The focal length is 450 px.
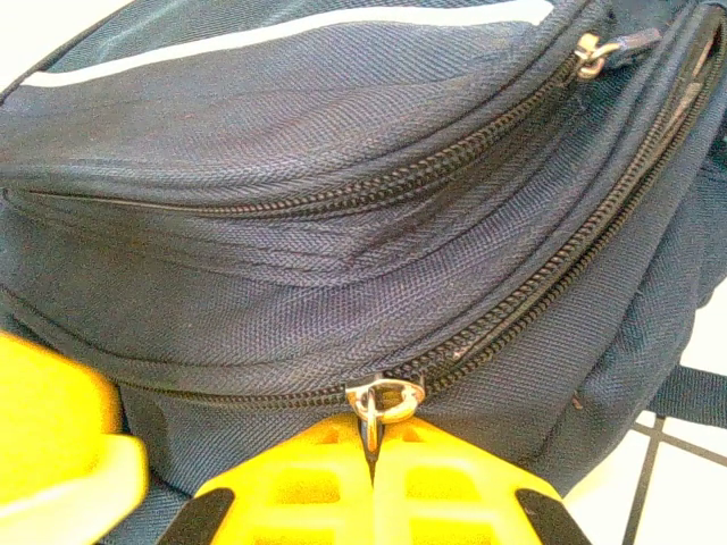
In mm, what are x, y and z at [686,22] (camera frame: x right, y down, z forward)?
(70, -56, 97)

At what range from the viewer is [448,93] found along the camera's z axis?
7.6 centimetres

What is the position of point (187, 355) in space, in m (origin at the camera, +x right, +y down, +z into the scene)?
(-0.038, 0.017, 0.096)

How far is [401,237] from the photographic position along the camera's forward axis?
84mm

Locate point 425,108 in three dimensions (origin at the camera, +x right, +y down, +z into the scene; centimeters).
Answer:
(1.1, -2.9, 7.6)

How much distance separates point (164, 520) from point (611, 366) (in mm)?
119

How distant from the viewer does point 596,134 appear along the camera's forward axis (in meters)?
0.093

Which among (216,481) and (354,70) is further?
(354,70)

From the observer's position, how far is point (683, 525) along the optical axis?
16.4 centimetres

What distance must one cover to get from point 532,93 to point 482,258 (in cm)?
3.1

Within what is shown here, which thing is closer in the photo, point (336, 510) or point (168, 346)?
point (336, 510)

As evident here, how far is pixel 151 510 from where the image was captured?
0.358ft

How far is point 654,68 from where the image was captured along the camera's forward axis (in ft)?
0.314

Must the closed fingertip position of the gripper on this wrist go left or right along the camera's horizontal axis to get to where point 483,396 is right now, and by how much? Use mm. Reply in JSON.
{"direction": "right", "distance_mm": 24}

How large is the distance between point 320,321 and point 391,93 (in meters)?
0.044

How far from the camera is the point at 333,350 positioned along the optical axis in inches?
3.25

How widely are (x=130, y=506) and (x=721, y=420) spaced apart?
20.6cm

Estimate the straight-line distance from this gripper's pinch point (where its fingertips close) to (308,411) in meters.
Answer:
0.016

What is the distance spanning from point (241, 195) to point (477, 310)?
48 millimetres

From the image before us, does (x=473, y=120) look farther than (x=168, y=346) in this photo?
No

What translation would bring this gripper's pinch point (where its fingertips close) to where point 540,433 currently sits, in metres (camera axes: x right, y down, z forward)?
(0.041, 0.003, 0.015)

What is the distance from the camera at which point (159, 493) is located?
110 millimetres

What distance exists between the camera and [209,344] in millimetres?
93

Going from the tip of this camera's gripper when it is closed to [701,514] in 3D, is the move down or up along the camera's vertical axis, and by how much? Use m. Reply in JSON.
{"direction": "down", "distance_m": 0.053}
